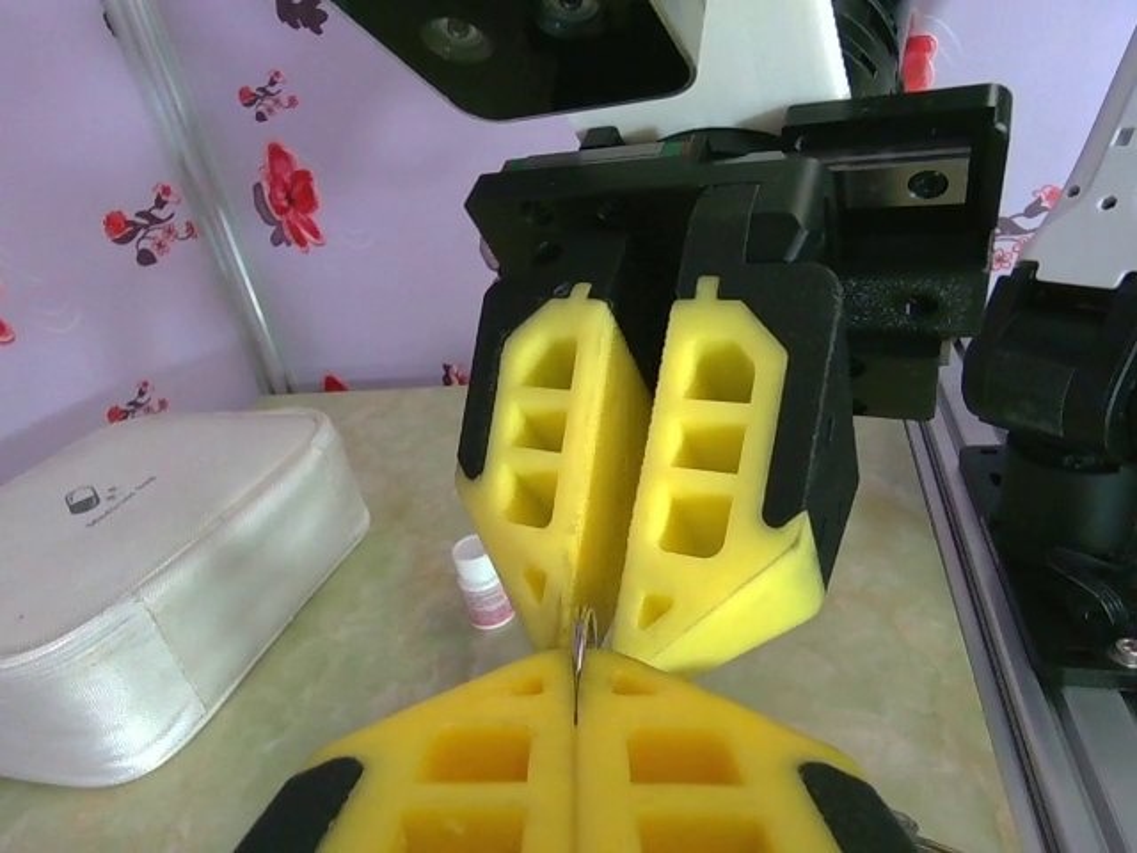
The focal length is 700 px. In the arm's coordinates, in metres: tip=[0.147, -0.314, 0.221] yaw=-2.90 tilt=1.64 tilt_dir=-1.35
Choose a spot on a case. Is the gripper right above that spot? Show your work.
Case: at (167, 542)
Spot straight below the gripper: below the picture
Gap right in the picture ≈ -0.251 m
Gap up in the picture ≈ 0.242 m
Picture right, in the arm's axes = (cos(yaw), sin(yaw)) = (cos(-2.90), sin(-2.90)) = (-0.971, -0.239)
Picture up, in the arm's axes = (-sin(yaw), cos(yaw)) = (0.239, -0.971)
Move = gap right * picture right + gap up * picture up = -0.251 * (-0.971, -0.239) + 0.242 * (0.239, -0.971) = (0.302, -0.175) m
New position = tip + move = (0.147, -0.314) + (0.302, -0.175) = (0.449, -0.489) m
Distance to move = sqrt(0.302^2 + (-0.175)^2) = 0.349 m
Lined up (within 0.02 m)? 0.349 >= 0.02, so no
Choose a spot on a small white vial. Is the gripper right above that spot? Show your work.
Small white vial: at (484, 594)
Spot straight below the gripper: below the picture
Gap right in the picture ≈ -0.087 m
Gap up in the picture ≈ 0.246 m
Picture right, in the arm's axes = (cos(yaw), sin(yaw)) = (cos(-2.90), sin(-2.90)) = (-0.971, -0.239)
Picture up, in the arm's axes = (-sin(yaw), cos(yaw)) = (0.239, -0.971)
Move = gap right * picture right + gap up * picture up = -0.087 * (-0.971, -0.239) + 0.246 * (0.239, -0.971) = (0.143, -0.218) m
New position = tip + move = (0.147, -0.314) + (0.143, -0.218) = (0.290, -0.532) m
Distance to move = sqrt(0.143^2 + (-0.218)^2) = 0.261 m
Lined up (within 0.02 m)? 0.261 >= 0.02, so no
